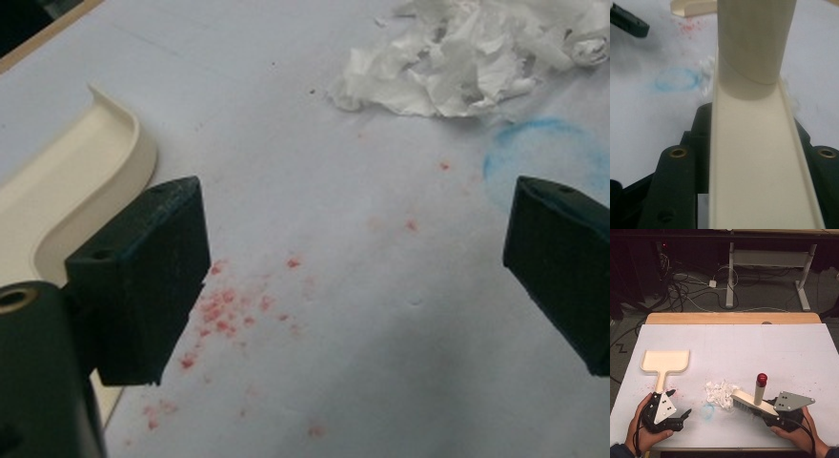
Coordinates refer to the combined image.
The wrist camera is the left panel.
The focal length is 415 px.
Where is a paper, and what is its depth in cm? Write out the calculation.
Pixel: (473, 46)
Opposite edges: (347, 59), (607, 59)
Apparent span = 607 - 347 = 260 px
Physical span ≈ 11.0 cm
Distance from the camera = focal length * physical span / apparent span = 415 * 11.0 / 260 = 17.6 cm
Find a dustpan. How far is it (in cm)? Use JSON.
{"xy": [37, 210], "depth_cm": 21.5}
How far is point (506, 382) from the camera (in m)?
0.115
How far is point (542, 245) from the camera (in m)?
0.087
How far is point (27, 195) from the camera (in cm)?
22.5
